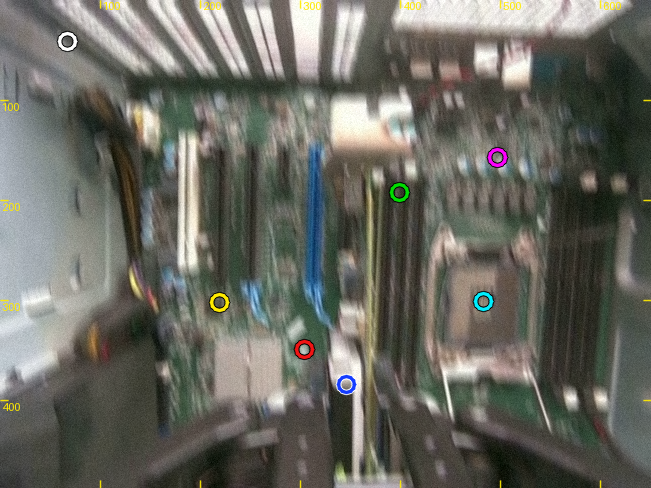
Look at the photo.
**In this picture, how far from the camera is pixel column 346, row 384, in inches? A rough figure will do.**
5

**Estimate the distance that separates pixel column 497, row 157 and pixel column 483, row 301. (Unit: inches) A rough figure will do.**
4

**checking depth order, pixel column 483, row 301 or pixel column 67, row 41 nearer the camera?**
pixel column 67, row 41

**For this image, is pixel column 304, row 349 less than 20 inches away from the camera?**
Yes

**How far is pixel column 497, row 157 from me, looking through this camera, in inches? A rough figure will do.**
11

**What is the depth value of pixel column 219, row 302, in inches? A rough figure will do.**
11

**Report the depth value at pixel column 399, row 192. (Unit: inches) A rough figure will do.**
10

